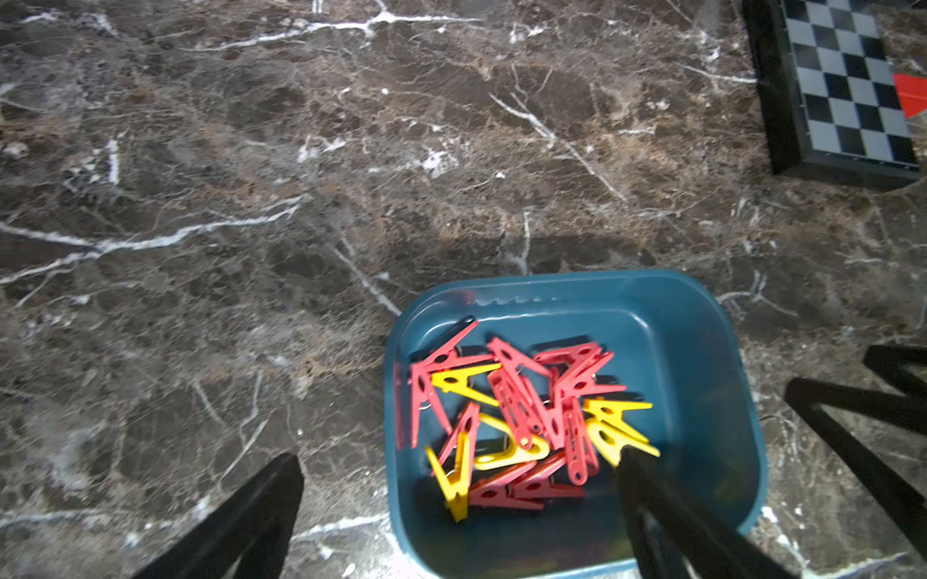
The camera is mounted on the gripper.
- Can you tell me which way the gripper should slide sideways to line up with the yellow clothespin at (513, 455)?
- right
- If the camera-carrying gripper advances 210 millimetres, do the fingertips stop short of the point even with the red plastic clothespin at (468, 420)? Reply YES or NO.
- NO
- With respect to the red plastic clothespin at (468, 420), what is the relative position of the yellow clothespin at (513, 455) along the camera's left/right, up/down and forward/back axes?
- right 33 millimetres, then down 21 millimetres, then back 7 millimetres
